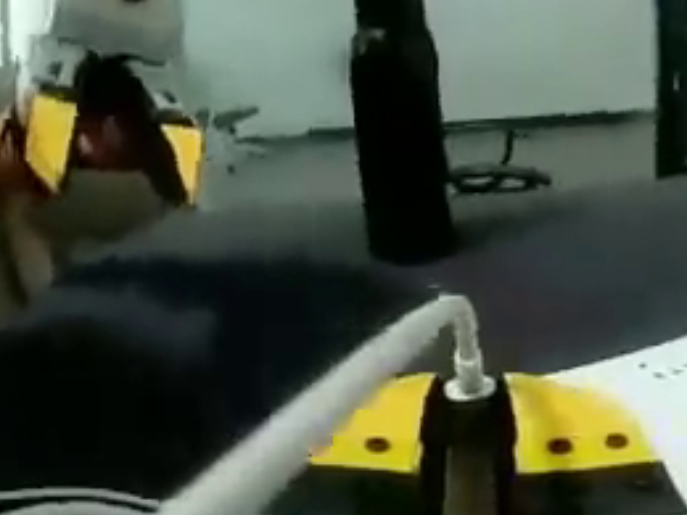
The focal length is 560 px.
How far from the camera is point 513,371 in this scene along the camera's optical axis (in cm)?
26.6

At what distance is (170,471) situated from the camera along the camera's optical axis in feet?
0.737

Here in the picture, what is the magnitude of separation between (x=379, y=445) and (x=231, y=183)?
0.778 m

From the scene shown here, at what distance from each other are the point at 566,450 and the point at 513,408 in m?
0.017

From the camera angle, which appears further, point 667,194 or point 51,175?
point 667,194

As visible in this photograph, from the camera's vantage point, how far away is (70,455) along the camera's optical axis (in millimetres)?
231

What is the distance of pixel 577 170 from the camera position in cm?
75.1

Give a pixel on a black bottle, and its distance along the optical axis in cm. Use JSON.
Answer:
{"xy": [400, 117], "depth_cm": 37.1}

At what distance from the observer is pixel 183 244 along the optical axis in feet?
1.619

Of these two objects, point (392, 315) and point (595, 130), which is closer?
point (392, 315)

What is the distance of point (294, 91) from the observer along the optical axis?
0.766m

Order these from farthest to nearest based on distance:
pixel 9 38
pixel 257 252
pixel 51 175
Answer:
pixel 9 38
pixel 257 252
pixel 51 175

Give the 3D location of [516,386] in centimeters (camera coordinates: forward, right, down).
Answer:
(10.8, 3.3, 2.7)

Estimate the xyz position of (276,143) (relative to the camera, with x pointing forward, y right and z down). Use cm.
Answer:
(79.8, -10.0, -16.0)

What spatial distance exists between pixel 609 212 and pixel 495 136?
1.077ft

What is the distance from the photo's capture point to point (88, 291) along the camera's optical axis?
0.404 m

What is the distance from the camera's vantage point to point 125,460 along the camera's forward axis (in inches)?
9.08

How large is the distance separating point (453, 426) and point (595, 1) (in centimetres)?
73.2
